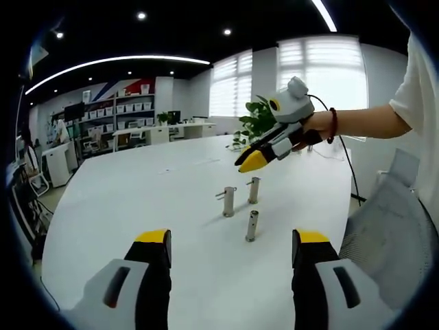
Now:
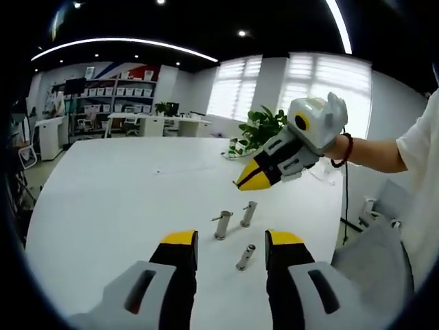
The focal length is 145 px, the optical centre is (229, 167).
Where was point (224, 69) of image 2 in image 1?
[218, 70]
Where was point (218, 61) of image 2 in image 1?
[210, 63]
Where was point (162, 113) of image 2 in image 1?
[165, 122]
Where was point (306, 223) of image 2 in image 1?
[315, 195]
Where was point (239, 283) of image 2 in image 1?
[248, 254]
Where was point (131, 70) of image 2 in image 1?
[127, 87]
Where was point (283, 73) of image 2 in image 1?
[275, 62]
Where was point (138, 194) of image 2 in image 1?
[150, 189]
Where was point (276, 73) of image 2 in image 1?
[268, 64]
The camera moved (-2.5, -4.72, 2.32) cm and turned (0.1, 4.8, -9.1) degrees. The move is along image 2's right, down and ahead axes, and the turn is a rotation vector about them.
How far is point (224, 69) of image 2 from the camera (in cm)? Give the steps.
Same point in image 1: (218, 70)
Lens distortion: too large to triangulate
Depth: about 360.0 cm
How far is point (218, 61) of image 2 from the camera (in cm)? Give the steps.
Same point in image 1: (210, 63)
Lens distortion: too large to triangulate
Depth: about 365.7 cm
